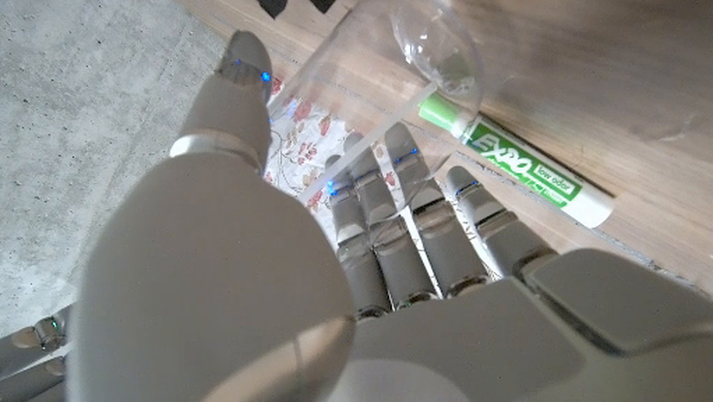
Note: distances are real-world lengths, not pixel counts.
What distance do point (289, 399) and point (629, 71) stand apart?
0.118 m

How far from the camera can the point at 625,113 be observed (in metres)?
0.109

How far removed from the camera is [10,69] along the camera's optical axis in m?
0.543

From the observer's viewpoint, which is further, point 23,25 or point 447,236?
point 23,25

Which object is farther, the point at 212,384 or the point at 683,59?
the point at 683,59

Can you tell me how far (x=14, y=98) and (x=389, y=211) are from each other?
2.548 feet

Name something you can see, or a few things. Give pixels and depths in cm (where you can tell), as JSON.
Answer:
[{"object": "clear dispenser bottle", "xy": [384, 46]}, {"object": "green marker", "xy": [516, 172], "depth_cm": 17.9}]

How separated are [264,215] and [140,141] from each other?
0.853 m

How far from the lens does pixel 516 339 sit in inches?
2.07

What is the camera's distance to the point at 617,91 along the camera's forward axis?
10.3cm

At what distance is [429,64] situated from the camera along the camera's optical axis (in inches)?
4.65

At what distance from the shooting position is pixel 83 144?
662 mm

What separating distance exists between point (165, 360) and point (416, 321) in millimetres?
42

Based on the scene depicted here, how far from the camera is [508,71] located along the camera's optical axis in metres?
0.133

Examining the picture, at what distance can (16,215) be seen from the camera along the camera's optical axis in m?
0.634

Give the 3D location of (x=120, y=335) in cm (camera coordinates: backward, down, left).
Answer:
(-3.7, 1.5, 2.9)

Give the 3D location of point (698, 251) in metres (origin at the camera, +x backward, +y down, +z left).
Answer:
(-0.162, 0.025, -0.179)

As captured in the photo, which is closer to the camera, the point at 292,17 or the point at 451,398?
the point at 451,398
